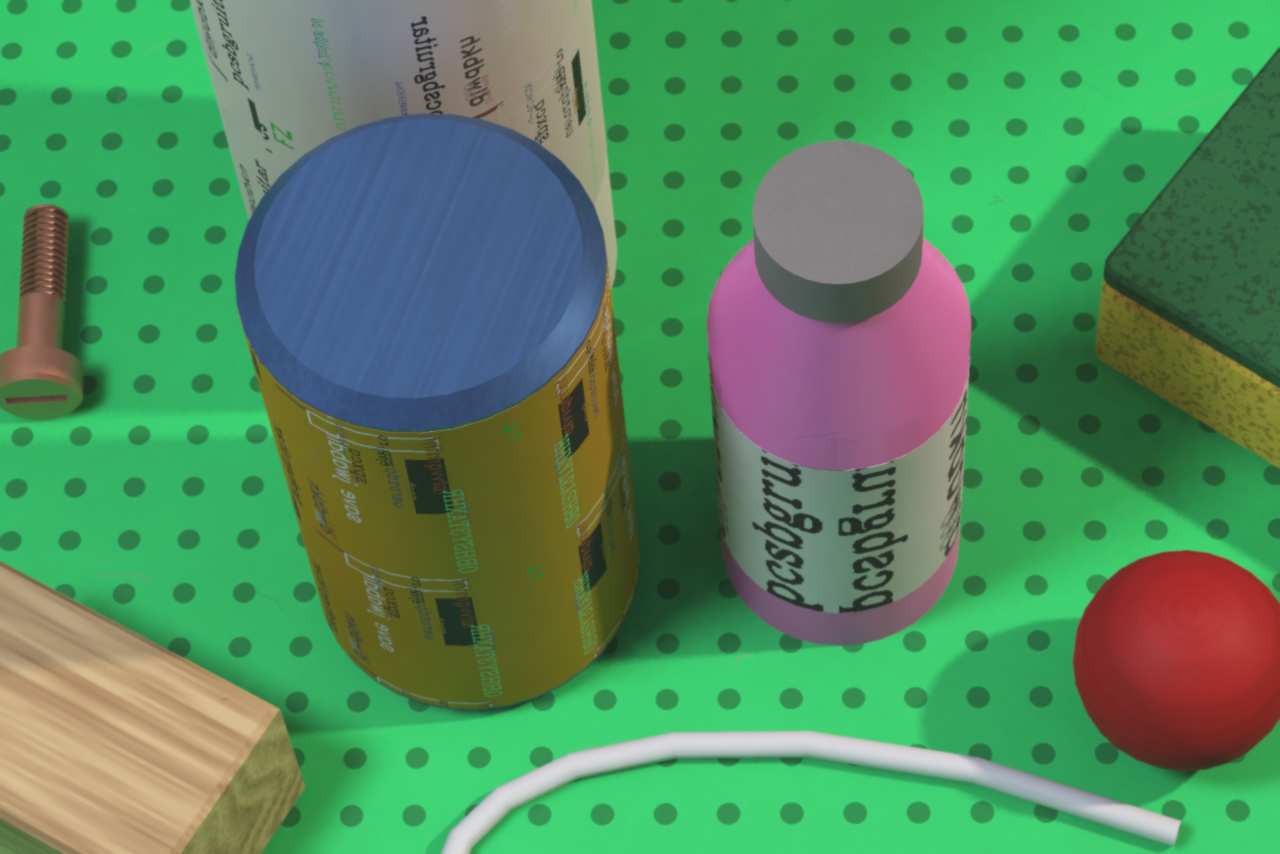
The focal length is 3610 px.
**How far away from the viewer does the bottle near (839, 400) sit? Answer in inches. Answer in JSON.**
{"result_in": 25.5}

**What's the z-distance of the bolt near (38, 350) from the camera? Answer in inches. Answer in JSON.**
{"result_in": 29.5}

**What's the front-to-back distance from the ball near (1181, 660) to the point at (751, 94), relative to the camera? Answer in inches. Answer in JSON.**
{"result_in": 4.6}

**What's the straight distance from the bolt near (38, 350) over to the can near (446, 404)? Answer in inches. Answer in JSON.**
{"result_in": 6.3}

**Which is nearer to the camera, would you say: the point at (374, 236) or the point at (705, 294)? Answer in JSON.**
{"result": "point at (374, 236)"}

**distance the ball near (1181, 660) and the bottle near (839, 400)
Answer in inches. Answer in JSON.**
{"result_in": 3.4}

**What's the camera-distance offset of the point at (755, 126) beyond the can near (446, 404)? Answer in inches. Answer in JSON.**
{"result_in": 6.7}

